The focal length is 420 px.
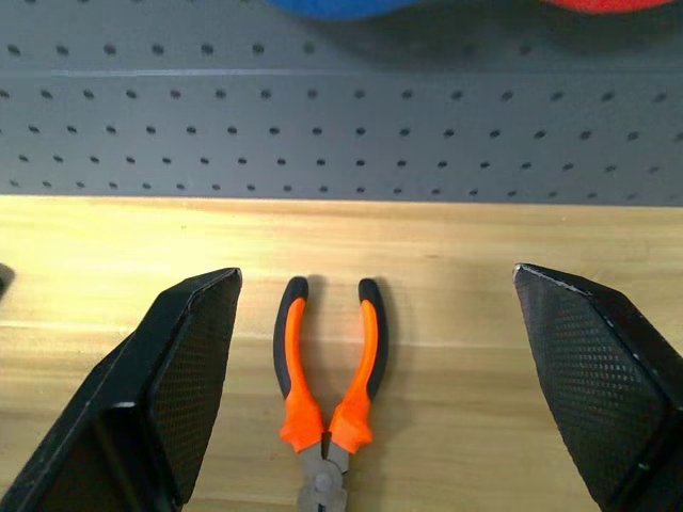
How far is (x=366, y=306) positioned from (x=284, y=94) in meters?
0.122

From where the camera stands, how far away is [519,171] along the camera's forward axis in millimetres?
258

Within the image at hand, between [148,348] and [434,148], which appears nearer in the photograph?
[148,348]

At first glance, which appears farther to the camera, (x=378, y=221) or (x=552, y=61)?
(x=378, y=221)

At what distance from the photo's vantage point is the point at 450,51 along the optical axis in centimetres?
19.5

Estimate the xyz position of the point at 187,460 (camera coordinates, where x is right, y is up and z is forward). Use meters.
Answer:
(-0.025, -0.034, 0.069)

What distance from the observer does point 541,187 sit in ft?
0.879

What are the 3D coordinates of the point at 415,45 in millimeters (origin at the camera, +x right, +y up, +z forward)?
(37, 97, 193)

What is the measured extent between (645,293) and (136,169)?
1.068 feet

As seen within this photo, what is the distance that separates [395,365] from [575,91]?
16.9 centimetres

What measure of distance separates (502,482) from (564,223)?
0.165 metres

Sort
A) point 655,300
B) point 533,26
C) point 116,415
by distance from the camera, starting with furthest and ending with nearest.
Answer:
point 655,300, point 533,26, point 116,415

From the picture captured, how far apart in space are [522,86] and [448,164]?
0.061 metres

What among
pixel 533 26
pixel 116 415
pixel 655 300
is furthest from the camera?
pixel 655 300

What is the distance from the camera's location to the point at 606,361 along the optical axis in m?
0.068

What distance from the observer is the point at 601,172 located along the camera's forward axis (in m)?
0.254

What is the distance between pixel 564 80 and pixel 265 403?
223mm

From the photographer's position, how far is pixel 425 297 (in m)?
0.248

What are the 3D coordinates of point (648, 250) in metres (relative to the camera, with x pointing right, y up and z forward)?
(0.196, 0.003, 0.260)

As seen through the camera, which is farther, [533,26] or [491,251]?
[491,251]

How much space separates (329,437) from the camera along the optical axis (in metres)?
0.199

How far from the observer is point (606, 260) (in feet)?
0.843

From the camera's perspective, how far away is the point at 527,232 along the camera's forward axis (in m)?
0.270
